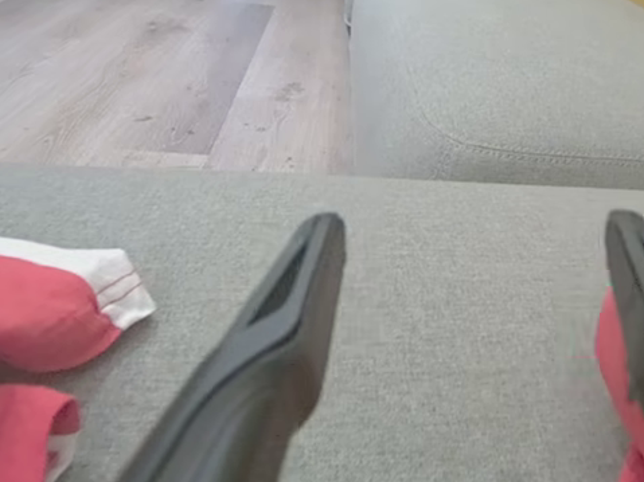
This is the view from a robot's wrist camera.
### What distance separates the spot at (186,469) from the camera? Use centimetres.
6.9 centimetres

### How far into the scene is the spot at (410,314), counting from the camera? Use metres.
0.277 metres

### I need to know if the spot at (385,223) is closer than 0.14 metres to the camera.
no

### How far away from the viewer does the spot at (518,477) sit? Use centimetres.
20.8 centimetres

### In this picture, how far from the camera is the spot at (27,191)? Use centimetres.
38.1 centimetres

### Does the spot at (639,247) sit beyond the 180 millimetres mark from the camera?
no

